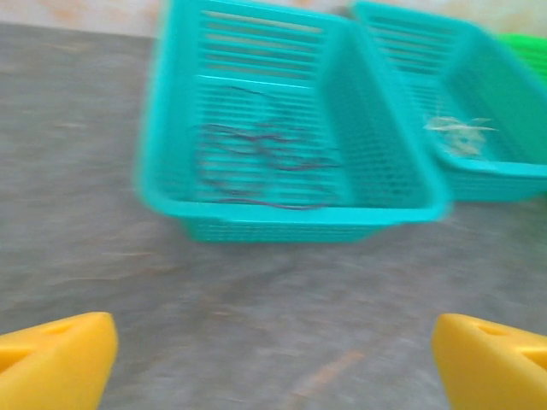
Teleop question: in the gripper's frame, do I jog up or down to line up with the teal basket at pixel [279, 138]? down
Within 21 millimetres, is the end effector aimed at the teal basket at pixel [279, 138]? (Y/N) N.
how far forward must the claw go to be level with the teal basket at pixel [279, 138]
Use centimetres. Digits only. 37
